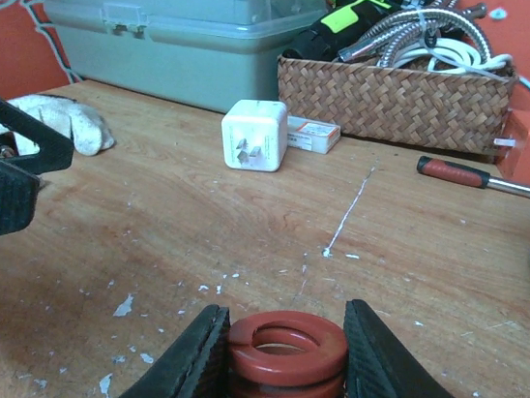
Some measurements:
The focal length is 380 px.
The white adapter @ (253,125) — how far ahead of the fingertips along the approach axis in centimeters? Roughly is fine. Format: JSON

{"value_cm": 28}

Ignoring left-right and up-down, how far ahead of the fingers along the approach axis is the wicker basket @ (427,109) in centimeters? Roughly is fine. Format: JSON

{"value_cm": 33}

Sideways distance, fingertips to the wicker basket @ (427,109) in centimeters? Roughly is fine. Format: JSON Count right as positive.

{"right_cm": 15}

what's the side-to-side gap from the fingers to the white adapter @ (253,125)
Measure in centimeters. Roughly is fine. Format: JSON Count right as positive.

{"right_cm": -3}

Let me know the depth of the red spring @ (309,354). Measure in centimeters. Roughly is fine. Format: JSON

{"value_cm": 8}

